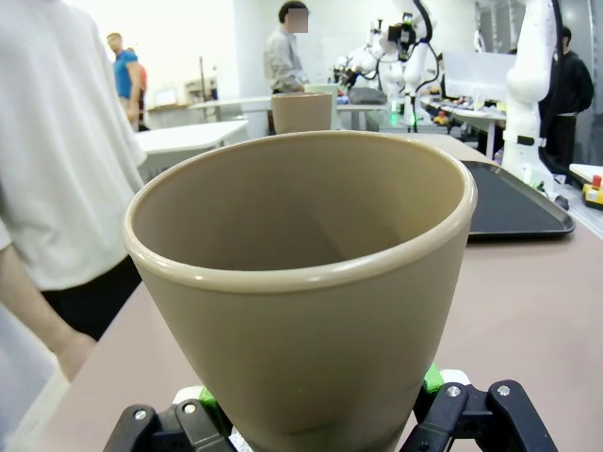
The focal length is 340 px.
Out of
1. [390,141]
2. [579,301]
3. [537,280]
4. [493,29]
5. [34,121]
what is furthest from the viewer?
[493,29]

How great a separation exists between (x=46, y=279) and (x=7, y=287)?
74 mm

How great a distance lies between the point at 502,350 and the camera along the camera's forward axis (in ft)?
0.73

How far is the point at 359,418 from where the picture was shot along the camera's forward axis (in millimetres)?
81

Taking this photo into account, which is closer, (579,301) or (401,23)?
(579,301)

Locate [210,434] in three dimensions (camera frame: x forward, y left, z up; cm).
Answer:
(8.4, 2.6, -5.8)

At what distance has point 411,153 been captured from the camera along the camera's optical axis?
10.2cm

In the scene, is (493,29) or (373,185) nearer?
(373,185)

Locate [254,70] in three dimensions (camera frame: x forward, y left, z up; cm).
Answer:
(405.6, 59.7, 207.8)

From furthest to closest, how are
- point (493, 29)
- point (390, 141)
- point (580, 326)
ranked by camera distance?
point (493, 29) → point (580, 326) → point (390, 141)

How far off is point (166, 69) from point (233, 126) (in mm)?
3638

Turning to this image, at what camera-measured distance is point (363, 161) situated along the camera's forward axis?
0.376ft

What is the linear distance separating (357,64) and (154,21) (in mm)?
3440

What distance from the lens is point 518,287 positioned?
11.45 inches

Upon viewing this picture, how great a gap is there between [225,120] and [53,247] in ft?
11.93

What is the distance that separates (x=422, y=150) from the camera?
0.320ft

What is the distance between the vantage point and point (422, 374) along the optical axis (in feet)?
0.29

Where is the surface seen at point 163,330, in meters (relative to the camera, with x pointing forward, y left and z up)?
(0.269, 0.117, -0.084)

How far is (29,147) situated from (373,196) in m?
0.48

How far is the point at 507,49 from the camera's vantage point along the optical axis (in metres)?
3.64

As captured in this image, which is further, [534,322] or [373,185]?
[534,322]

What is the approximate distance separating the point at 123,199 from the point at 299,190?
529 mm

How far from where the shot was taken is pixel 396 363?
73mm
